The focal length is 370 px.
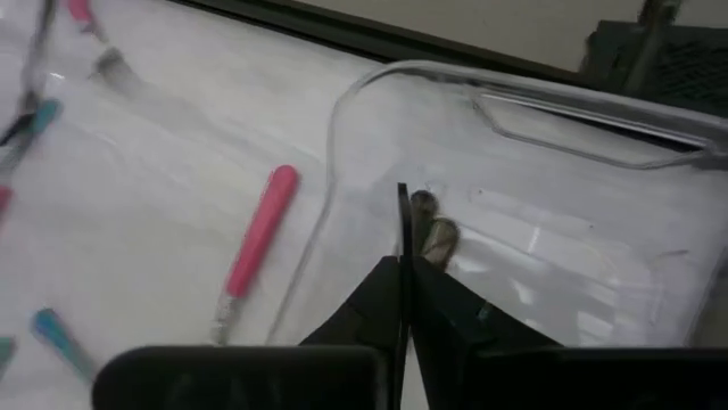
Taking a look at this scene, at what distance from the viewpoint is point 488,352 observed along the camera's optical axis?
0.06 metres

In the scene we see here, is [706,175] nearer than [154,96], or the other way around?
[706,175]

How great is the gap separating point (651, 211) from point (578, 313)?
6.8cm

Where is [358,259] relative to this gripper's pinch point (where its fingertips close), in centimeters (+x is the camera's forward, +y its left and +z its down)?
(12.9, 1.5, 1.5)

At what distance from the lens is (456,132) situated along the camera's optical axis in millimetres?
238

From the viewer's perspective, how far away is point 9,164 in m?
0.36

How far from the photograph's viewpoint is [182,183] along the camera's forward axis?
293mm

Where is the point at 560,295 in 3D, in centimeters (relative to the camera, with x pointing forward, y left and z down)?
(20.2, -10.8, 4.9)

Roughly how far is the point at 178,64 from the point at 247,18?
0.08 meters

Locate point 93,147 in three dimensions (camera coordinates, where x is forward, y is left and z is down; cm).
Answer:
(33.3, 24.9, -5.5)

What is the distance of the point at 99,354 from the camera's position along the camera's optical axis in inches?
10.98

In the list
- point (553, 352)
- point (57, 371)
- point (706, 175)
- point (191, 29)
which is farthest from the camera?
point (191, 29)

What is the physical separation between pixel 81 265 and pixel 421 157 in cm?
29.4

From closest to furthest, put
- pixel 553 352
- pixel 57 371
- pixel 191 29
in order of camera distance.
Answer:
pixel 553 352 → pixel 57 371 → pixel 191 29

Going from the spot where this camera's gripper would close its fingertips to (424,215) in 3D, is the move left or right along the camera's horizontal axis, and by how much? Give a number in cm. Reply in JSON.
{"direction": "right", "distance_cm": 2.6}

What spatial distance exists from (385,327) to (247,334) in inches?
8.36

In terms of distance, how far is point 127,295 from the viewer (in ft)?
0.93

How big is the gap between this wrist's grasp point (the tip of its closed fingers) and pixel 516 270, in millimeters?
128

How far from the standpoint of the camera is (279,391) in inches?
1.40

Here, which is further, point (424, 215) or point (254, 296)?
point (254, 296)

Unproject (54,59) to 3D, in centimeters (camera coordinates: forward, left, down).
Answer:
(37.9, 32.5, -15.4)

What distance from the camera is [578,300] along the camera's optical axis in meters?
0.20

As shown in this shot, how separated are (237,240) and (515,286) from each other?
0.19m

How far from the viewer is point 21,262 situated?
0.33m

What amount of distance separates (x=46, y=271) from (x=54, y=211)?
54 millimetres

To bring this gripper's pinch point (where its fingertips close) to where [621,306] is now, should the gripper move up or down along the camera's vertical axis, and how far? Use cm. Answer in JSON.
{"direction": "down", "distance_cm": 3.4}

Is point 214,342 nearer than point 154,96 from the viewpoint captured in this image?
Yes
